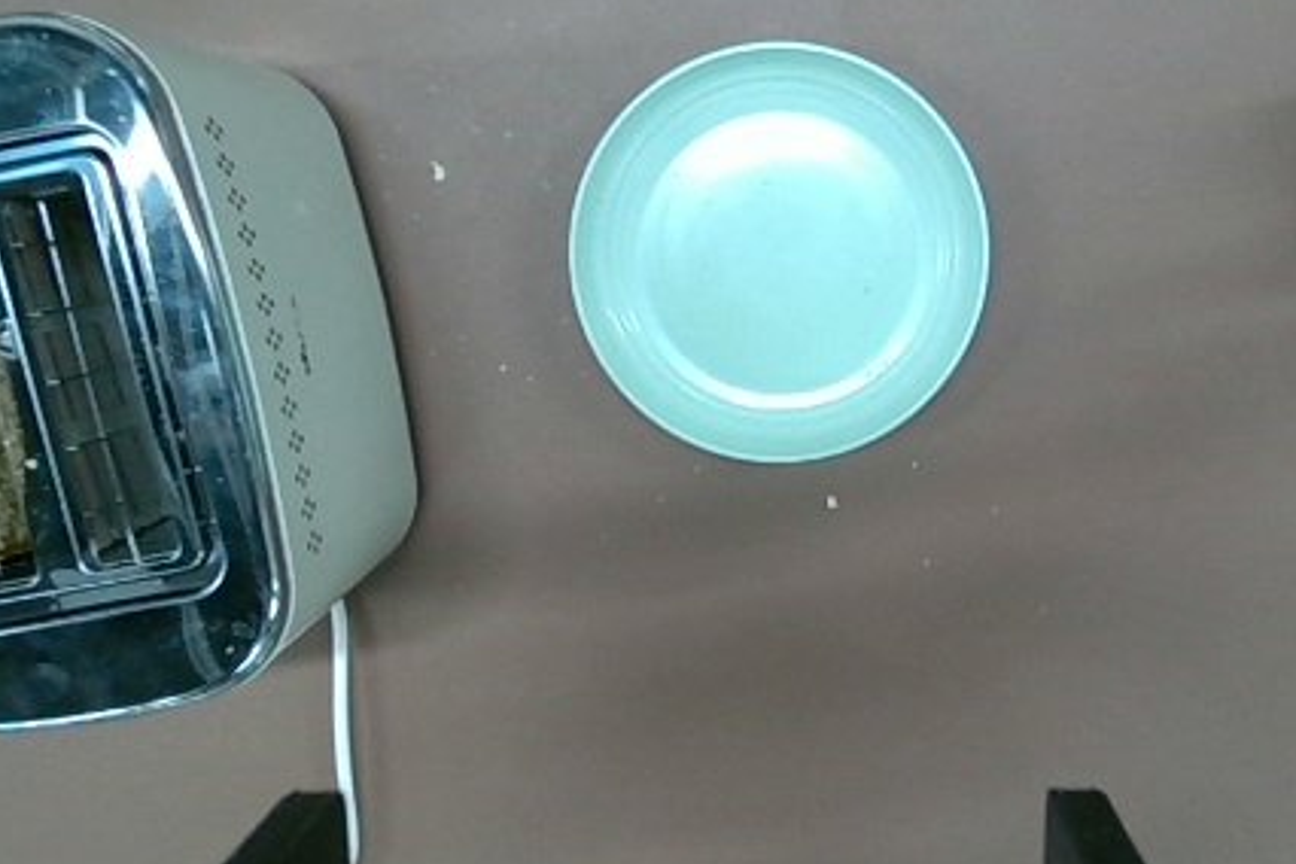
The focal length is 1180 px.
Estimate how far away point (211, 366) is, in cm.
40.9
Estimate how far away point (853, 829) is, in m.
0.627
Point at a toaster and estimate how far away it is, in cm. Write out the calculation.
Location: (141, 205)
Endpoints: (32, 16), (174, 704)
Size in the image = √((174 − 32)² + (704 − 16)²) = 703 px
Actual size ≈ 24.5 cm
Depth = focal length × actual size / size in the image = 1180 × 24.5 / 703 = 41.1 cm
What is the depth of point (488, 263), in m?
0.584
